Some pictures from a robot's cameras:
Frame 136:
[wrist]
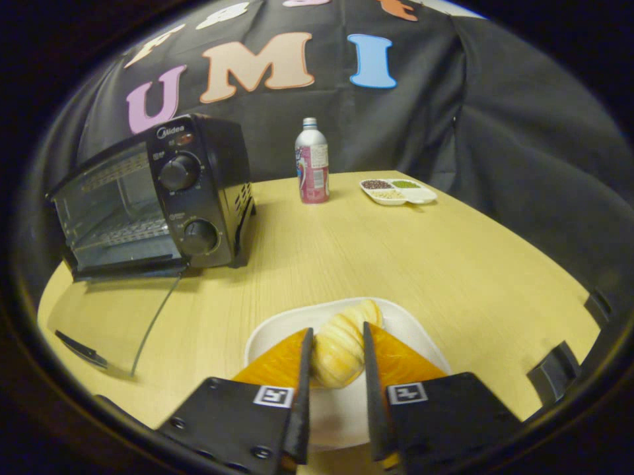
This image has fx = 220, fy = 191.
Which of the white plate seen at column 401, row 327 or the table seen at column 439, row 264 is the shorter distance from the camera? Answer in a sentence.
The white plate is nearer.
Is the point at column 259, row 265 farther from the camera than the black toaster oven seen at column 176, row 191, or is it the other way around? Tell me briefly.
Looks like the point at column 259, row 265.
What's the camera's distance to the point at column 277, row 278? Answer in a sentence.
The camera is 23.7 cm from the point at column 277, row 278.
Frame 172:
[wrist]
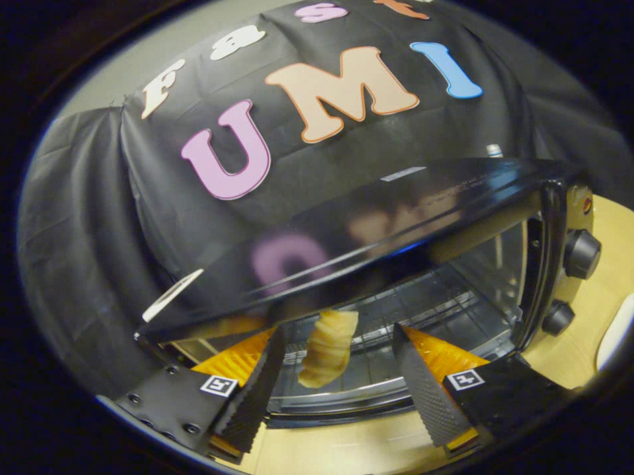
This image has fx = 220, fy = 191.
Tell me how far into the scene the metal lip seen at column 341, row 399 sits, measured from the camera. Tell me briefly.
15.0 cm or so.
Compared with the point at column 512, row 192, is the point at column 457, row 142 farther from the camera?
Yes
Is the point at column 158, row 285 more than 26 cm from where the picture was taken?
Yes
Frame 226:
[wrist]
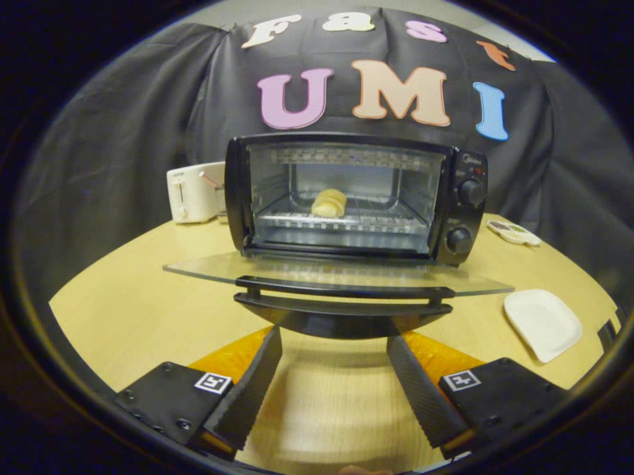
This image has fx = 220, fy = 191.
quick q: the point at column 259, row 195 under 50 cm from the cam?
Yes
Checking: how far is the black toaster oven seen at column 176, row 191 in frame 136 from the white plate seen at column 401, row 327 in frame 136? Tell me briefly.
Roughly 25.0 cm.
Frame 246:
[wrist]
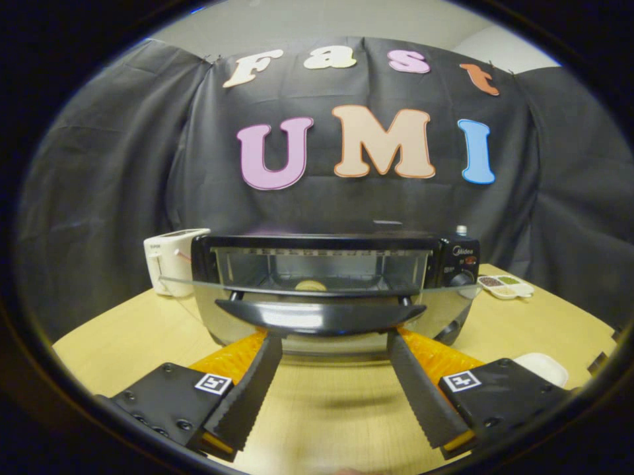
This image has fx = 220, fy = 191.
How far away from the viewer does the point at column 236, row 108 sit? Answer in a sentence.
It's about 69.3 cm away.
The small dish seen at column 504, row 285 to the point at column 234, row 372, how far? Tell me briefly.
About 64.4 cm, straight-line.
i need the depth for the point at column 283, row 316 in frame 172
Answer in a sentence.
It's roughly 7.8 cm from the lens.
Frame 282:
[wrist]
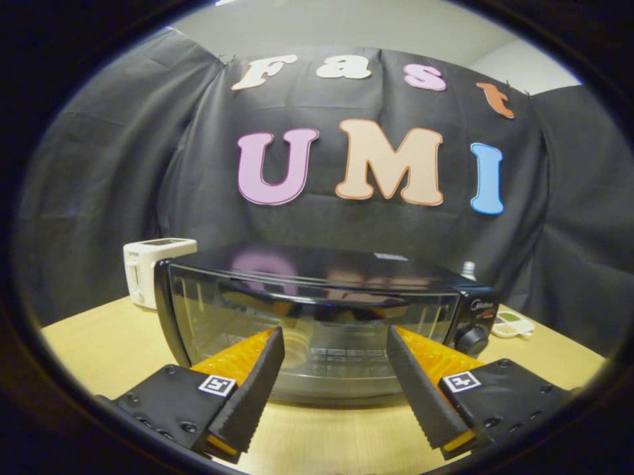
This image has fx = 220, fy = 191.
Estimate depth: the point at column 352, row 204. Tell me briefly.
Maybe 64.8 cm.
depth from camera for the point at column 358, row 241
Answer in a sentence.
I'd say 65.5 cm.
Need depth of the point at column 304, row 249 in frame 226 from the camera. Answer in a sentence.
It's roughly 30.2 cm from the lens.
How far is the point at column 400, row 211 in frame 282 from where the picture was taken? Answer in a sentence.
It's roughly 63.1 cm from the lens.
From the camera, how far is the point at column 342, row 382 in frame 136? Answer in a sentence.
It's about 10.1 cm away.
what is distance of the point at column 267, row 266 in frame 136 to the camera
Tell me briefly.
About 25.9 cm.
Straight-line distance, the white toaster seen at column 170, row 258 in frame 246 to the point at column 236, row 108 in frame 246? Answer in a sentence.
I get 71.9 cm.
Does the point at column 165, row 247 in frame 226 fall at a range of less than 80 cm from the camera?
Yes
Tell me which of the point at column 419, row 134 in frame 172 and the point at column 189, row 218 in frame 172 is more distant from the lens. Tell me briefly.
Looks like the point at column 189, row 218 in frame 172.
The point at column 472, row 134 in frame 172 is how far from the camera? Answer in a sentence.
The depth is 44.7 cm.
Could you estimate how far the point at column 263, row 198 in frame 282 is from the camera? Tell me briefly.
69.0 cm.
